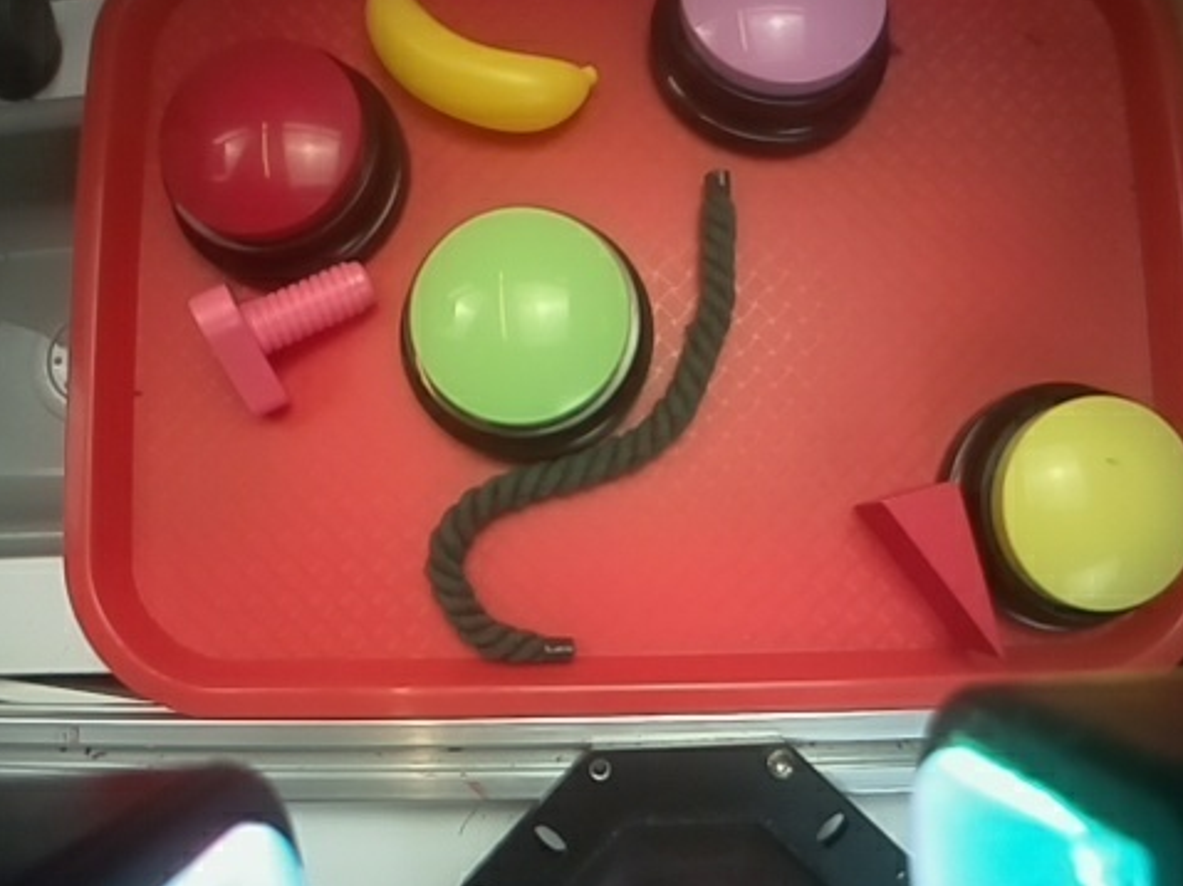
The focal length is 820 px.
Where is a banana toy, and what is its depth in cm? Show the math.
Position in the image: (478, 63)
Opposite edges: (367, 26), (572, 114)
Size in pixels = √((572 - 367)² + (114 - 26)²) = 223 px
True size ≈ 8.0 cm
Distance = focal length · true size / size in pixels = 820 · 8.0 / 223 = 29.4 cm
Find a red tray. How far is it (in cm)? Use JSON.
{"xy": [860, 615], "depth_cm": 28.8}
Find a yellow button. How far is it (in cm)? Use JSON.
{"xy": [1097, 501], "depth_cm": 25.9}
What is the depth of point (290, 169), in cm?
25.9
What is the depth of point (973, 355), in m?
0.293
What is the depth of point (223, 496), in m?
0.289
